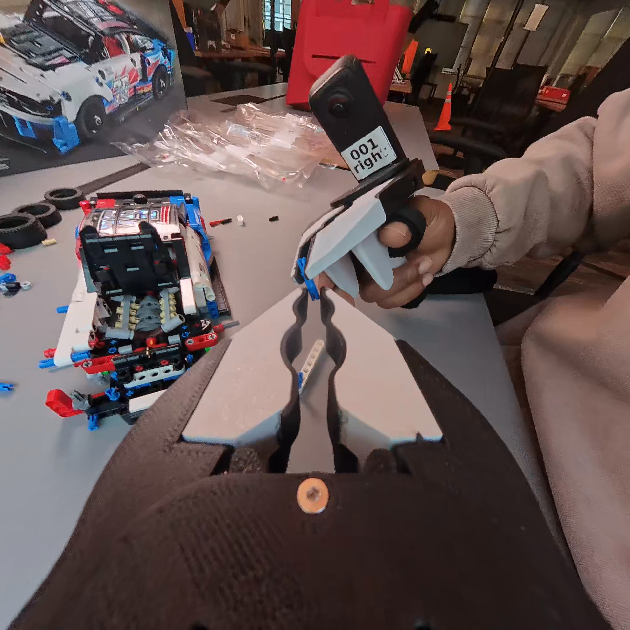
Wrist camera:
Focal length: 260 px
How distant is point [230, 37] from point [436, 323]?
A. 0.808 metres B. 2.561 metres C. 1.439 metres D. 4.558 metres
D. 4.558 metres

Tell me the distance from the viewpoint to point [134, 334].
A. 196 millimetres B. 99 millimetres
A. 196 millimetres

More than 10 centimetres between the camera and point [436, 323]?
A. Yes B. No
A. Yes

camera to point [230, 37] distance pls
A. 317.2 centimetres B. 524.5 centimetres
A. 317.2 centimetres

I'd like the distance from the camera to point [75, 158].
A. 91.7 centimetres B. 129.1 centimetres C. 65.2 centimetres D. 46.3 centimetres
D. 46.3 centimetres

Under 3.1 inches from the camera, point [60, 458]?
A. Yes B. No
B. No

